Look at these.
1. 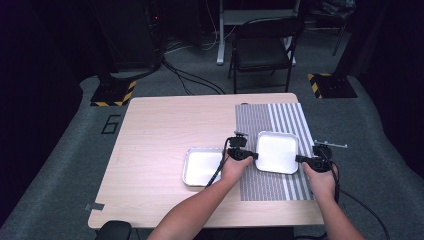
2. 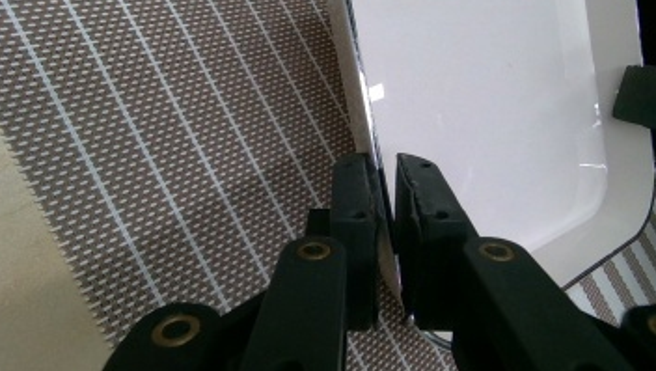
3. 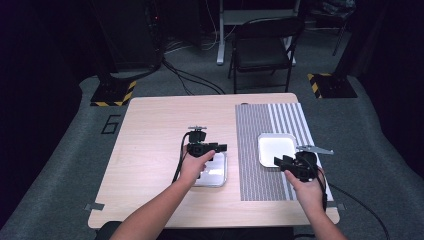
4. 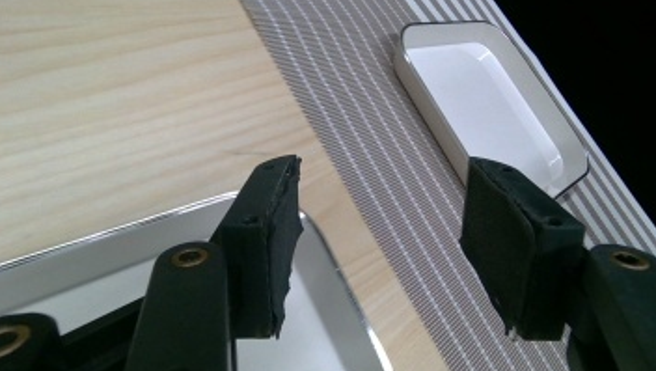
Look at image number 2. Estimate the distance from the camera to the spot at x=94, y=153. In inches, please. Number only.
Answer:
4.0
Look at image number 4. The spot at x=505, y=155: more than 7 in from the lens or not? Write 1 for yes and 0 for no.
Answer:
1
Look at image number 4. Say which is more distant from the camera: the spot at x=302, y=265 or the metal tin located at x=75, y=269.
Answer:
spot at x=302, y=265
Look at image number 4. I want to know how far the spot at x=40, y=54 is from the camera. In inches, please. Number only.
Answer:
6.5
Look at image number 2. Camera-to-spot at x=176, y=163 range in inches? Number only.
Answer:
4.3
